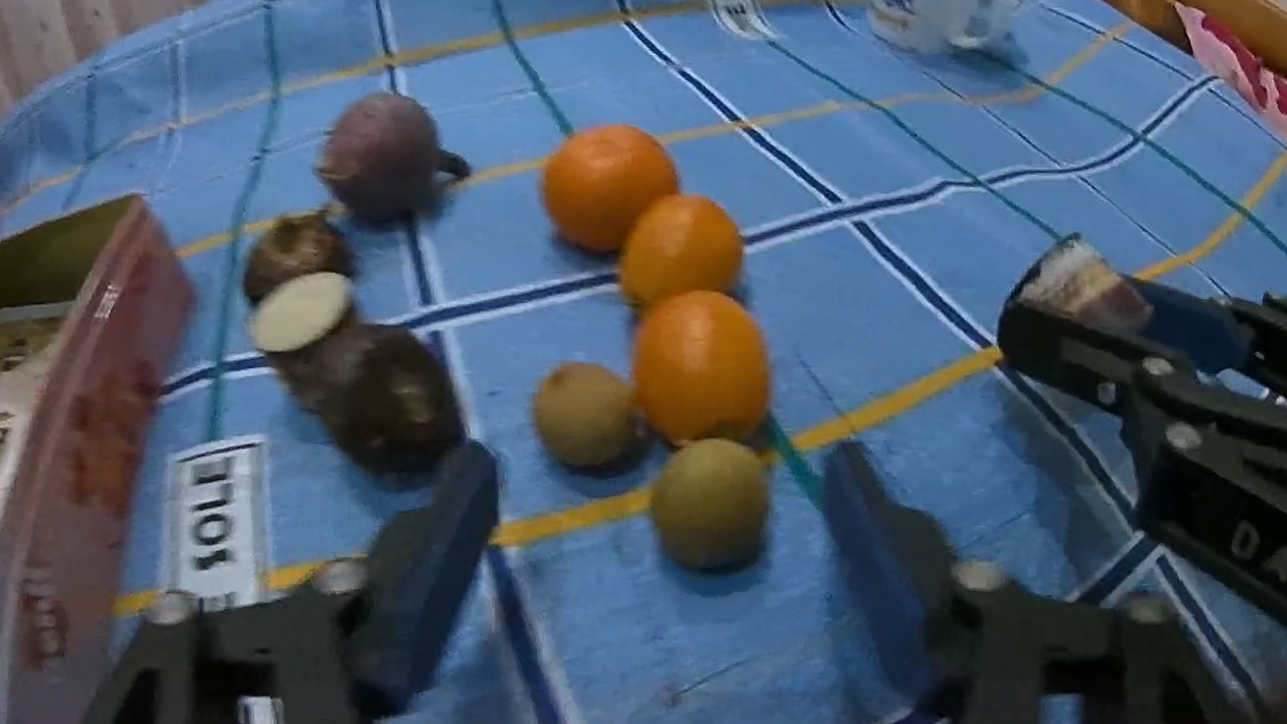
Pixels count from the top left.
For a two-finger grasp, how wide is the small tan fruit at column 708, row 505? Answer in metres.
0.025
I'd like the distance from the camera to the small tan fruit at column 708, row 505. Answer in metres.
0.120
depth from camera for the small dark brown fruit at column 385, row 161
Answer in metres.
0.205
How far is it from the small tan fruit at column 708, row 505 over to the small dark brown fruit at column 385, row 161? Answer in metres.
0.165
